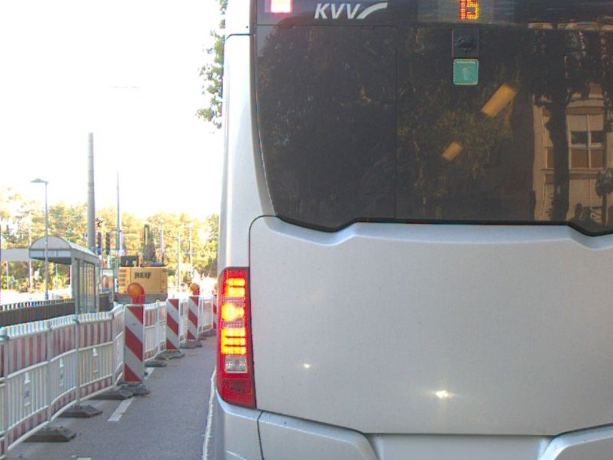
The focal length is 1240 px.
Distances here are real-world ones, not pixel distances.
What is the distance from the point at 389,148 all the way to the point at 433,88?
365mm

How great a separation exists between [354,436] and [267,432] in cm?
44

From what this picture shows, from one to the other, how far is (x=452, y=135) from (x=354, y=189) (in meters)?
0.56

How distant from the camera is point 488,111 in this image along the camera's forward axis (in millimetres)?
6296

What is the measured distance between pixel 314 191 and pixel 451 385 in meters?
1.16

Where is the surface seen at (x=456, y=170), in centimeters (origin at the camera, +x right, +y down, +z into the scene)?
(76, -29, 626)

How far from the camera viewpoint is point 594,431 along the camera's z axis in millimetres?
6213

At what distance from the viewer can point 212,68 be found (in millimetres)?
43046

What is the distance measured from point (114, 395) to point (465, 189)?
1091 cm

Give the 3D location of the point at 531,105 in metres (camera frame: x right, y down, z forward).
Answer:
(1.14, -0.60, 6.32)

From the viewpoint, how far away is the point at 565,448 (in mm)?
6178

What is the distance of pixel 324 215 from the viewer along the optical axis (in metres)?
6.29

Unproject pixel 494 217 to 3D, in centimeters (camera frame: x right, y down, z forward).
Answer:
(95, -6, 624)

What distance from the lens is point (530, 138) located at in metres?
6.25

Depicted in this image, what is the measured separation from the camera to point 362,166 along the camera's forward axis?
248 inches

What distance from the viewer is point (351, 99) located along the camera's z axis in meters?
6.28

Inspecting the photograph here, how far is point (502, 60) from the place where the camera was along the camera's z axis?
21.0ft

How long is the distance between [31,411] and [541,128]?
6.39 metres
